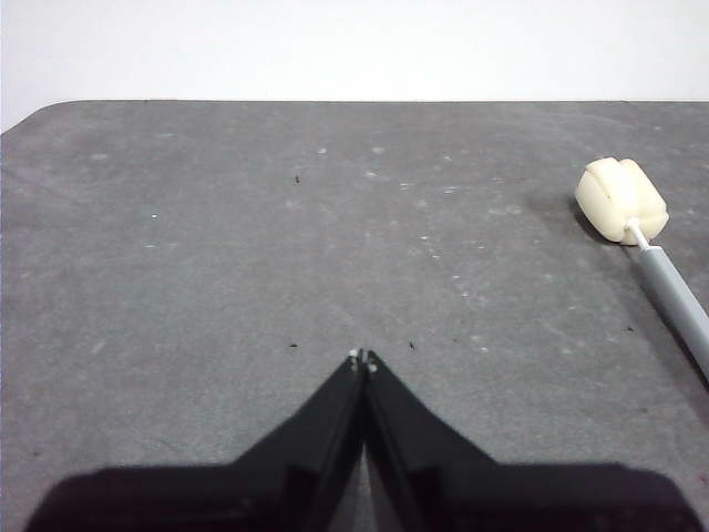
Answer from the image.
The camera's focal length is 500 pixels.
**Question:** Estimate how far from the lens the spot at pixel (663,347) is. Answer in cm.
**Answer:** 31.6 centimeters.

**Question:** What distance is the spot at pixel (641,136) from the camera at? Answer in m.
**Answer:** The depth is 0.645 meters.

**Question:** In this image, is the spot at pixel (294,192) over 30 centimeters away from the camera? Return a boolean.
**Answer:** True

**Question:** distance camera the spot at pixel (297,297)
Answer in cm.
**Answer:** 34.3 centimeters or so.

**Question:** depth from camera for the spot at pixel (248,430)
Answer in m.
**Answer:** 0.252 meters from the camera.

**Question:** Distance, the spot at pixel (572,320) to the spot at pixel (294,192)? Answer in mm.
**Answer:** The distance is about 271 millimeters.

